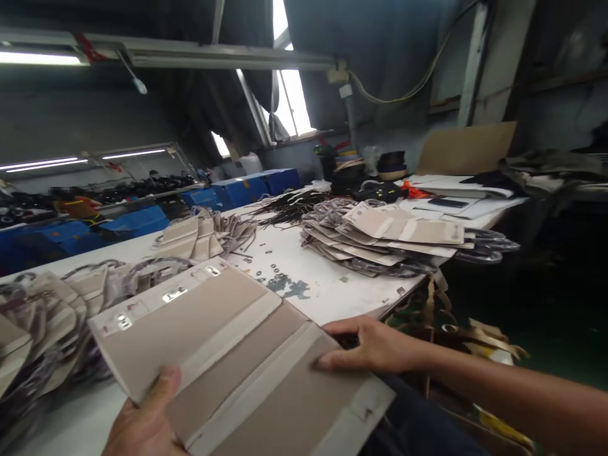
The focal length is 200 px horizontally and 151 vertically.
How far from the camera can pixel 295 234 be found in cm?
102.4

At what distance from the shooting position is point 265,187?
2694mm

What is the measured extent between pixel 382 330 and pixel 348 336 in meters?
0.046

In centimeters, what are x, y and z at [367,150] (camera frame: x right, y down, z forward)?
(52.4, -85.0, 162.7)

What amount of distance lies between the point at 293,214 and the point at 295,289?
0.800 m

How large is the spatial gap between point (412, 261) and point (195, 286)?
57.0 cm

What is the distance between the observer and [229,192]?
2560 millimetres

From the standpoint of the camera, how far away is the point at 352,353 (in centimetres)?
24.4

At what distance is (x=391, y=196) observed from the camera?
118.0cm

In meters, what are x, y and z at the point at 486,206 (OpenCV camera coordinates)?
(0.846, -0.135, 0.896)

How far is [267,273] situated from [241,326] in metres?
0.469

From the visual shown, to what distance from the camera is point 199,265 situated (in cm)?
34.4

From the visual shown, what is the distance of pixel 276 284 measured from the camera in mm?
661

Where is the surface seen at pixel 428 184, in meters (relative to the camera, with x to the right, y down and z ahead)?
(0.770, -0.364, 1.215)

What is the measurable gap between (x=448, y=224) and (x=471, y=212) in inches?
13.04

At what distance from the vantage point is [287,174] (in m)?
2.823

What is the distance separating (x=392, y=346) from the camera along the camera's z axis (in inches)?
9.57

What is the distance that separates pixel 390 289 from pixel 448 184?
1037 millimetres
